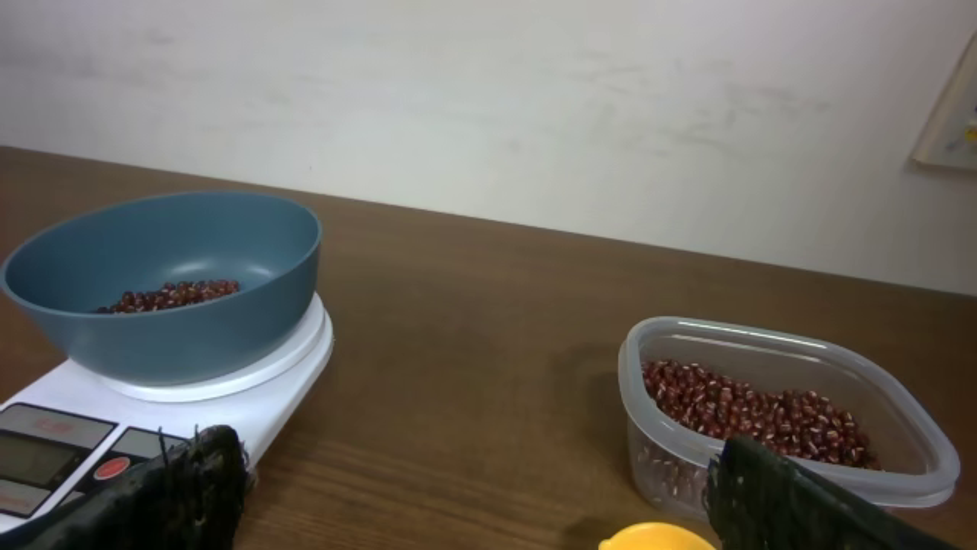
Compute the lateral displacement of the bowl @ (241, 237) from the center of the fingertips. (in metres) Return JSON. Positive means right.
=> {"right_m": -0.193}
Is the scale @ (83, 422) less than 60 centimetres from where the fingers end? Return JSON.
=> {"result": true}
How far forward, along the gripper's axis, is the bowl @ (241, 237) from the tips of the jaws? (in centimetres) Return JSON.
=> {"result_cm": 29.2}
